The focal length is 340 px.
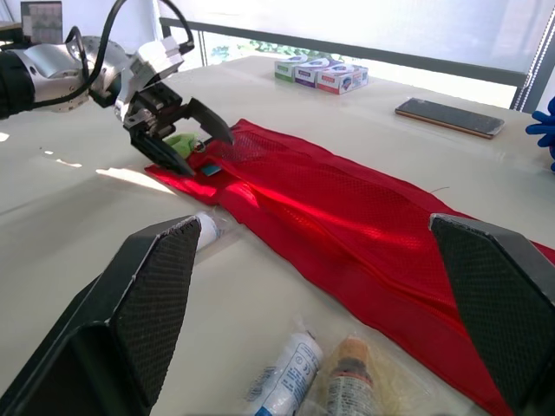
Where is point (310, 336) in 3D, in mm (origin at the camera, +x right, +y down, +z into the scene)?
(21, 90, 236)

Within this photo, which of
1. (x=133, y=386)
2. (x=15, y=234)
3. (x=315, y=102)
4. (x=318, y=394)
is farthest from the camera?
(x=315, y=102)

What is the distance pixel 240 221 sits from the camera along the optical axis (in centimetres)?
35.1

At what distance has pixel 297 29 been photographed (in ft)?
3.190

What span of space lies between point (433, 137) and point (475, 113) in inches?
4.49

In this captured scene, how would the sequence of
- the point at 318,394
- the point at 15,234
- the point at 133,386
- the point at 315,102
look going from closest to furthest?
the point at 133,386 → the point at 318,394 → the point at 15,234 → the point at 315,102

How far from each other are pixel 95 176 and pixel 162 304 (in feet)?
1.390

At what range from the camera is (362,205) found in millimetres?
353

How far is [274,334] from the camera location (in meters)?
0.253

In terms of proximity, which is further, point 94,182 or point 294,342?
point 94,182

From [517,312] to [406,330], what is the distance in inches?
7.81

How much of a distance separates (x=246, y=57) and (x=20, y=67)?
64.0 centimetres

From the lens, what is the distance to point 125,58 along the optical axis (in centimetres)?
37.1

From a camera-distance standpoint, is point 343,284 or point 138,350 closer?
point 138,350

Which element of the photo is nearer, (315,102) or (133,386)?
(133,386)

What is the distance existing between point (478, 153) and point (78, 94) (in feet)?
1.656

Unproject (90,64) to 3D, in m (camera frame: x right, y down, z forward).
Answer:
(-0.202, -0.154, 0.356)

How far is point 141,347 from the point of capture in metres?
0.065

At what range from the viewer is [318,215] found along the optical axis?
1.124 ft

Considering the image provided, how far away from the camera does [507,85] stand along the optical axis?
2.263ft

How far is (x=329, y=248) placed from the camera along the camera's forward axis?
1.023 feet

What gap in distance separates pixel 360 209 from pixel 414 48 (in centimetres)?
62.6

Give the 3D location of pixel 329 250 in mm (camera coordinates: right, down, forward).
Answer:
(45, 38, 310)
